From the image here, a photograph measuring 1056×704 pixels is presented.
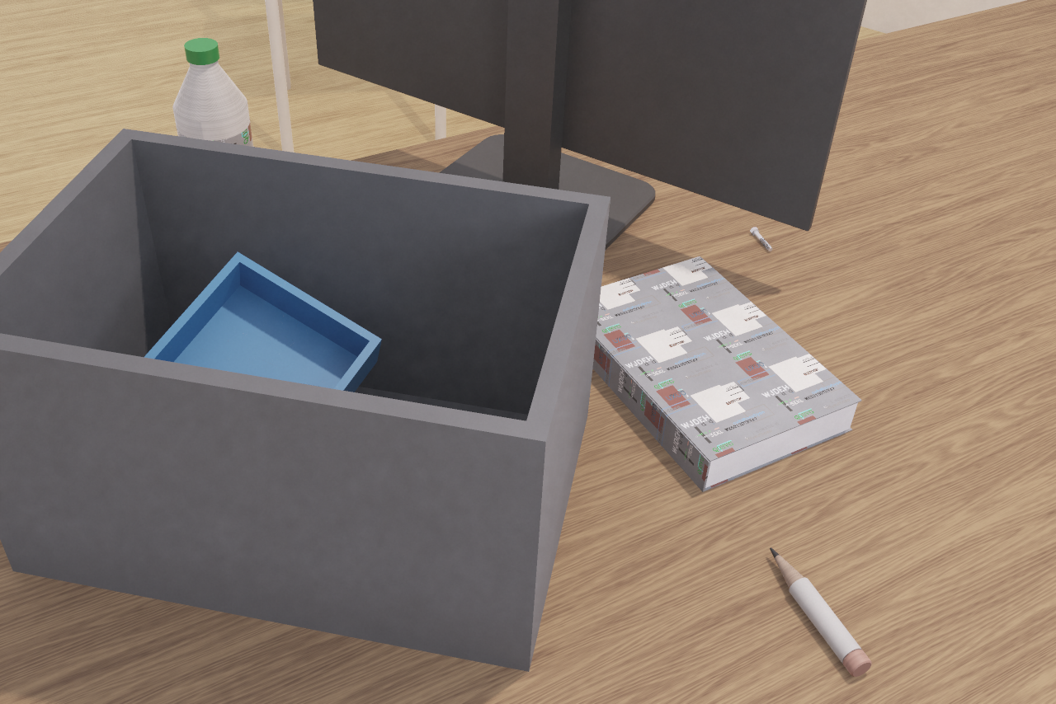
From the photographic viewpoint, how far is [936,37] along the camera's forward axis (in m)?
1.58

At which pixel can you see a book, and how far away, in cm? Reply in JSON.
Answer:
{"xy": [714, 373], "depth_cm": 94.6}

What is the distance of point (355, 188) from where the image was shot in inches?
32.75

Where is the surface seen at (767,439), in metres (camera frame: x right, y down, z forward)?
(0.193, 0.071, 0.894)

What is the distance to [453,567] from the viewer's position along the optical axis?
2.294 feet

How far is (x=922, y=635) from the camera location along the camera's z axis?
79.1 centimetres

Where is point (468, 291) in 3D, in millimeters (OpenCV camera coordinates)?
(-47, -48, 873)

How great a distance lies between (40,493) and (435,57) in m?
0.64

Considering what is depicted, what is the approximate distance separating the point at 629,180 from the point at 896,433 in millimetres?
431

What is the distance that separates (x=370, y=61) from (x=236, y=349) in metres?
0.50

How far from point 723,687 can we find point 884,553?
0.18 metres

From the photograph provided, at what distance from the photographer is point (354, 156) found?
2.78m

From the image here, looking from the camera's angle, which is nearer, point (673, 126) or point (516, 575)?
point (516, 575)

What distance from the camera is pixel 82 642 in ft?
2.49

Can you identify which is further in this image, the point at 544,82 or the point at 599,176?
the point at 599,176

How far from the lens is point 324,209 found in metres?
0.85

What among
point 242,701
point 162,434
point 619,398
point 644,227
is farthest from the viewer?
point 644,227

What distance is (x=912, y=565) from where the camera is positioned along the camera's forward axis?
33.05 inches
